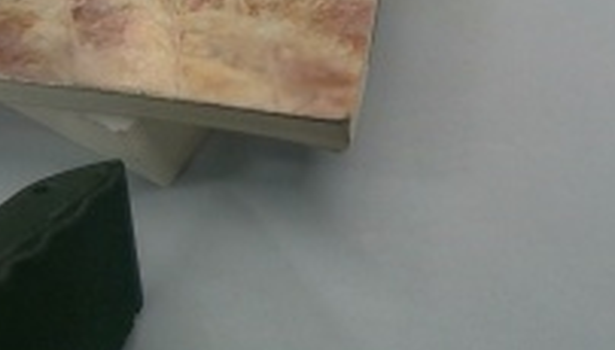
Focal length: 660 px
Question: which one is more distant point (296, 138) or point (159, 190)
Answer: Point (159, 190) is the farther one.

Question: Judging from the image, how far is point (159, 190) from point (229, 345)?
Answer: Looks like 28 millimetres.

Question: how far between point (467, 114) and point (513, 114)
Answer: Roughly 8 millimetres.

